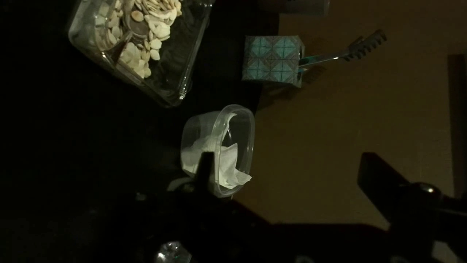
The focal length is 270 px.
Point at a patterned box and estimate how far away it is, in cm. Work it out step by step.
Pixel: (273, 51)
Edge pixels: (244, 56), (298, 61)
Apparent span = sqrt((298 - 244)^2 + (61 - 56)^2) = 54 px
True span: about 12.8 cm
Distance from the camera = focal length * true span / apparent span = 270 * 12.8 / 54 = 64.0 cm
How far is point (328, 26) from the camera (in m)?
0.84
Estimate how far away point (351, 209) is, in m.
0.63
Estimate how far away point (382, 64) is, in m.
0.74
